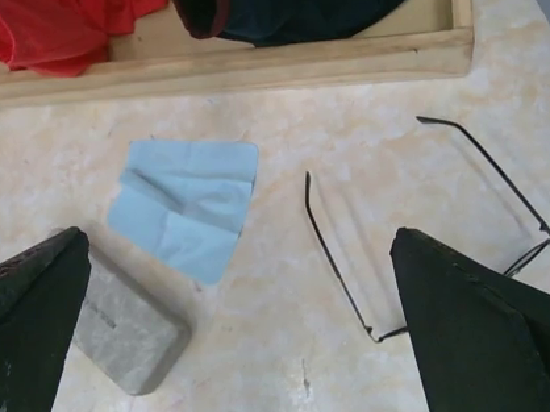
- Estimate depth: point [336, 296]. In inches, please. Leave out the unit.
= 16.7
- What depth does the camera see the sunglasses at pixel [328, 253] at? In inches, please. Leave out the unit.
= 17.1
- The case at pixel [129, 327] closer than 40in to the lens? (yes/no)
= yes
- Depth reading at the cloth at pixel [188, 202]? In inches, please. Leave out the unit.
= 18.7
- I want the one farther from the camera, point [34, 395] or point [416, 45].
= point [416, 45]
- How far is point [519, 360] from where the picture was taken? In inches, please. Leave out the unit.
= 3.4
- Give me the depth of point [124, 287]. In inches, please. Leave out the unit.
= 17.1
